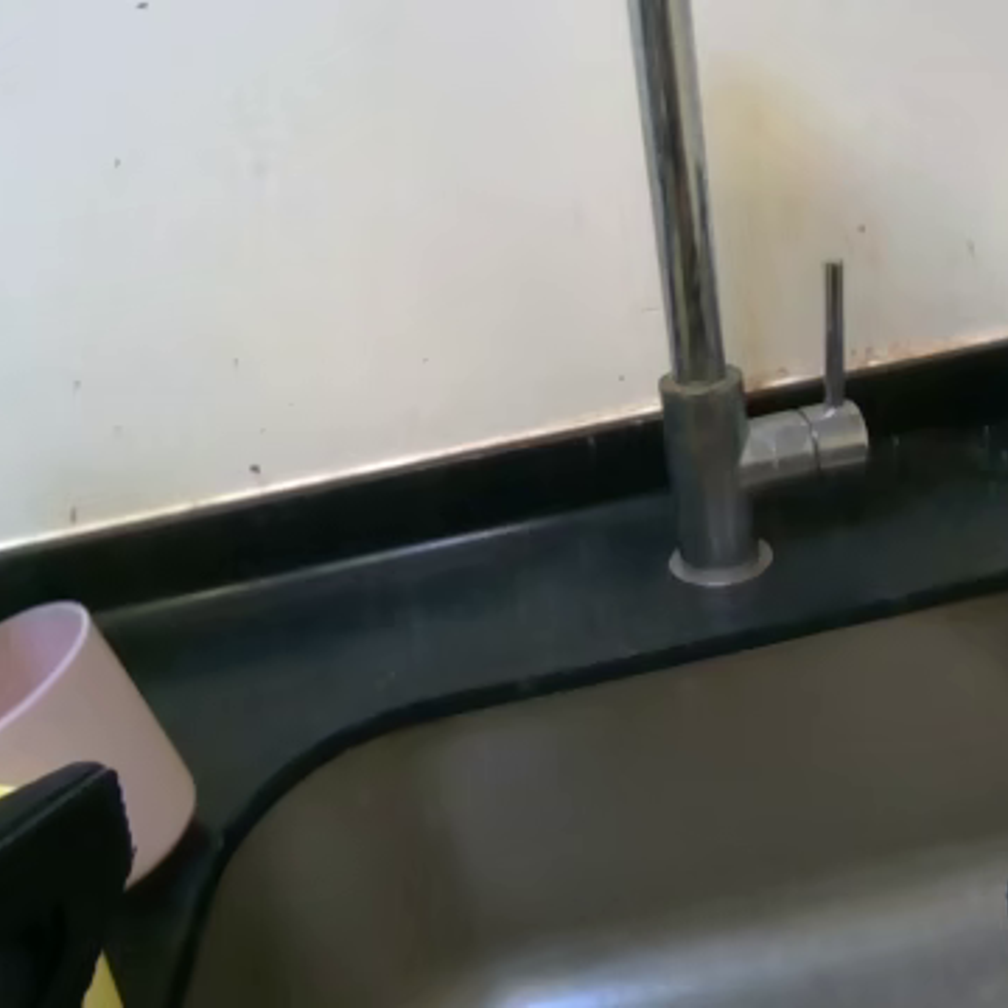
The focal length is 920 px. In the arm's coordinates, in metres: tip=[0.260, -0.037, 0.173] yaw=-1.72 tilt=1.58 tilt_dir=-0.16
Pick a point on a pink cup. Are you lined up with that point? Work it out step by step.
Pink cup: pixel (29, 735)
Spot straight below the gripper: below the image
Error right in the image ≈ -0.187 m
Error up in the image ≈ 0.138 m
Image right, in the arm's axes = (cos(yaw), sin(yaw)) = (cos(-1.72), sin(-1.72)) = (-0.149, -0.989)
Image up, in the arm's axes = (-sin(yaw), cos(yaw)) = (0.989, -0.149)
Move = error right × image right + error up × image up = -0.187 × (-0.149, -0.989) + 0.138 × (0.989, -0.149) = (0.164, 0.164) m
Goal = tip + move = (0.260, -0.037) + (0.164, 0.164) = (0.424, 0.127) m
Distance to move = √(0.164² + 0.164²) = 0.232 m
Lined up (within 0.02 m)? 0.232 ≥ 0.02, so no
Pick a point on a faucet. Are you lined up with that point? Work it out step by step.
Faucet: pixel (687, 281)
Spot straight below the gripper: below the image
Error right in the image ≈ 0.039 m
Error up in the image ≈ 0.305 m
Image right, in the arm's axes = (cos(yaw), sin(yaw)) = (cos(-1.72), sin(-1.72)) = (-0.149, -0.989)
Image up, in the arm's axes = (-sin(yaw), cos(yaw)) = (0.989, -0.149)
Move = error right × image right + error up × image up = 0.039 × (-0.149, -0.989) + 0.305 × (0.989, -0.149) = (0.296, -0.084) m
Goal = tip + move = (0.260, -0.037) + (0.296, -0.084) = (0.556, -0.121) m
Distance to move = √(0.296² + (-0.084)²) = 0.308 m
Lined up (within 0.02 m)? 0.308 ≥ 0.02, so no
